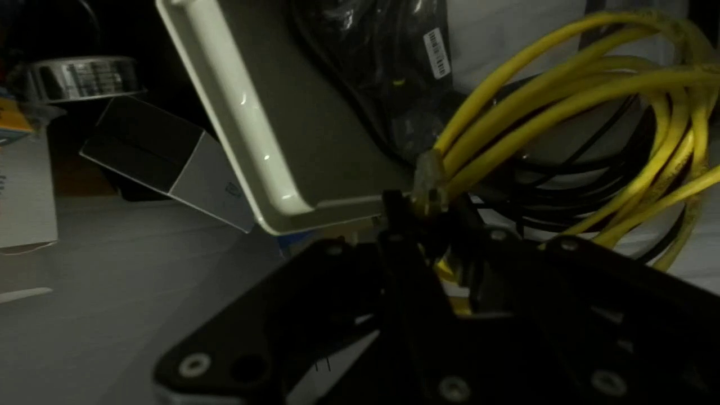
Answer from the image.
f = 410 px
What's the depth of the surface at (465,204) in this frame? Use centimeters.
Answer:
15.2 cm
What's the depth of the surface at (260,115) in this frame? Use centimeters.
Answer:
17.9 cm
What's the depth of the surface at (583,160) in this frame? Use centimeters.
Answer:
27.7 cm
What's the depth of the surface at (47,88) in this frame? Use centimeters.
Answer:
25.6 cm
What's the depth of the surface at (618,324) in this frame? Use centimeters.
Answer:
10.8 cm
What's the depth of the surface at (40,159) in this frame? Use centimeters.
Answer:
30.1 cm
Say the depth of the surface at (522,216). Use centimeters.
Answer:
29.2 cm
